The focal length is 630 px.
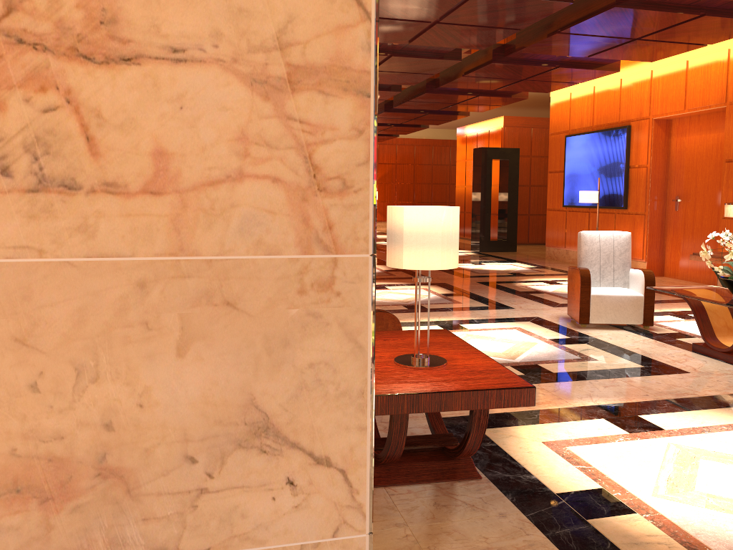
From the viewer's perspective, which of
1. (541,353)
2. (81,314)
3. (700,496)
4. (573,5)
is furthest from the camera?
(573,5)

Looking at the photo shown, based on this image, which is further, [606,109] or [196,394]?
[606,109]

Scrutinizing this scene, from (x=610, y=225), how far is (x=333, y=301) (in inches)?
443

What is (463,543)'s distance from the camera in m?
2.41

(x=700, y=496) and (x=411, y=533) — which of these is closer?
(x=411, y=533)

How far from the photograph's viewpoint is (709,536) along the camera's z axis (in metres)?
2.49

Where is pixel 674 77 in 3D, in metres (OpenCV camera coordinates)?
(4.85, -2.70, 9.97)

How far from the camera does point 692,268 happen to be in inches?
400

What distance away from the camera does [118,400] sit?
3.94 ft

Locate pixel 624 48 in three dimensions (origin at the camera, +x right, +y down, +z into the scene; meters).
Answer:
(3.39, -2.64, 8.32)

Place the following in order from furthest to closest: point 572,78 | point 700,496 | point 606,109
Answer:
point 606,109 → point 572,78 → point 700,496

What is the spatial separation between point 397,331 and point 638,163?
8641 mm

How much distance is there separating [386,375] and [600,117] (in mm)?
10475

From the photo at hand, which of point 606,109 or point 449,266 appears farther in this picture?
point 606,109

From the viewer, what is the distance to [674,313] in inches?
289

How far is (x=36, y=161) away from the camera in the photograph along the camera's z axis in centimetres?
113

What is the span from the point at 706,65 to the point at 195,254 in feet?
33.1

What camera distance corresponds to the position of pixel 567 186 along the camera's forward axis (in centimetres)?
1287

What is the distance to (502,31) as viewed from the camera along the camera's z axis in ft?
24.8

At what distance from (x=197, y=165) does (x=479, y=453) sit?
8.38 ft

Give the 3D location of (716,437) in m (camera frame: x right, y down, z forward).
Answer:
(1.94, 1.04, 3.51)

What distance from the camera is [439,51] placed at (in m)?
9.06

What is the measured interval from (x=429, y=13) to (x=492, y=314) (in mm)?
3369
